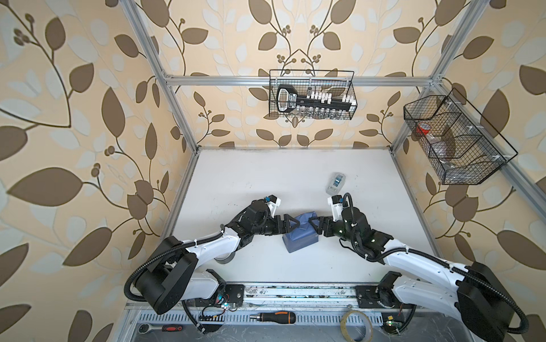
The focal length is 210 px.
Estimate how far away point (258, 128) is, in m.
1.165
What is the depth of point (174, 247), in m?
0.459
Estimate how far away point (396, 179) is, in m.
1.092
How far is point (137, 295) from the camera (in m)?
0.443
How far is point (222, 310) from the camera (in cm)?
73.0
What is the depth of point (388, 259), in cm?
56.8
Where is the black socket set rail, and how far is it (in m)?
(314, 103), 0.855 m
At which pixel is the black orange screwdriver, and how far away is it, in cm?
(289, 317), 68.9 cm
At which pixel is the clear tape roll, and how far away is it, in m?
(344, 319), 0.717 m
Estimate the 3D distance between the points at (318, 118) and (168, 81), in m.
0.742
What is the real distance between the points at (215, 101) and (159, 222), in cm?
62.1
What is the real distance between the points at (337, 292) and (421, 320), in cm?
28.1
